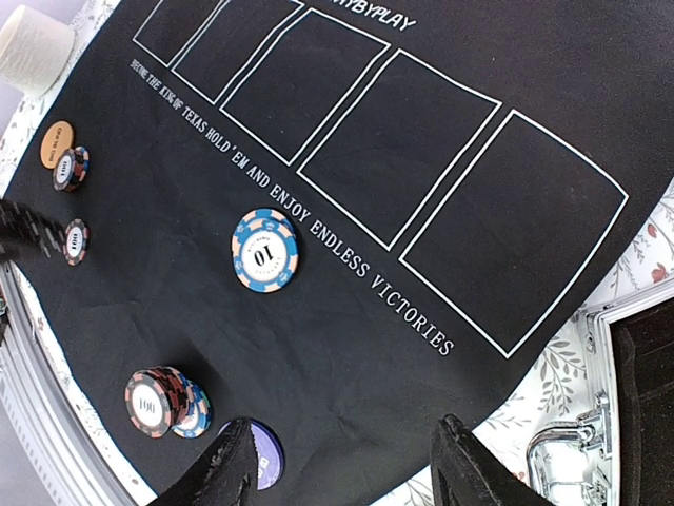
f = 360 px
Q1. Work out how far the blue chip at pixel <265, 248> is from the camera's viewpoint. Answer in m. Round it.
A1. 0.19

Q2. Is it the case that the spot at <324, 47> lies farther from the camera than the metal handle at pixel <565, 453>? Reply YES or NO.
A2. YES

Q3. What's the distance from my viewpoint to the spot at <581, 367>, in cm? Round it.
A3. 15

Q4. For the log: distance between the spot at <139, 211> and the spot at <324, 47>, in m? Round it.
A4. 0.17

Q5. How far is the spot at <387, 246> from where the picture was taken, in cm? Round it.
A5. 18

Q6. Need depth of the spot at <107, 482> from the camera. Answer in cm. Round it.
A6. 23

